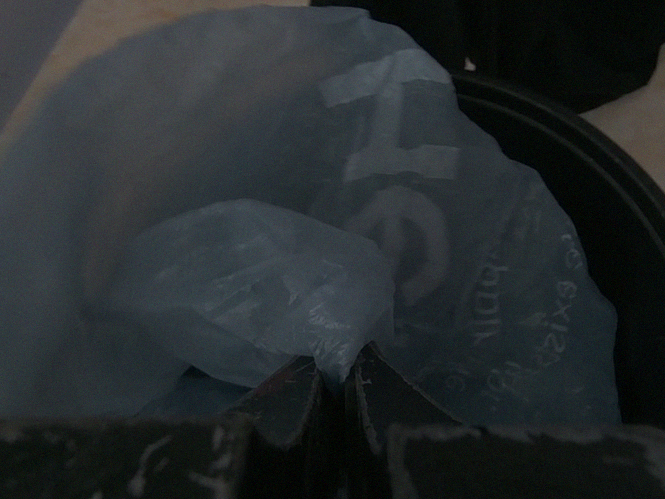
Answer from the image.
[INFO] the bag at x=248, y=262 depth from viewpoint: 4.7 inches
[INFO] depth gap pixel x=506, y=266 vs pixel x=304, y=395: 2.5 inches
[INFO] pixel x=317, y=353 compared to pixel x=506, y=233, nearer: pixel x=317, y=353
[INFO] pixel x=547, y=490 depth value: 1.2 inches
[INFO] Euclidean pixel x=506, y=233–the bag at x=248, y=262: 3.1 inches
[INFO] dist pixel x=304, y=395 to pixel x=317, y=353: 0.8 inches
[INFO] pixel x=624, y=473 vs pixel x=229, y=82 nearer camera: pixel x=624, y=473
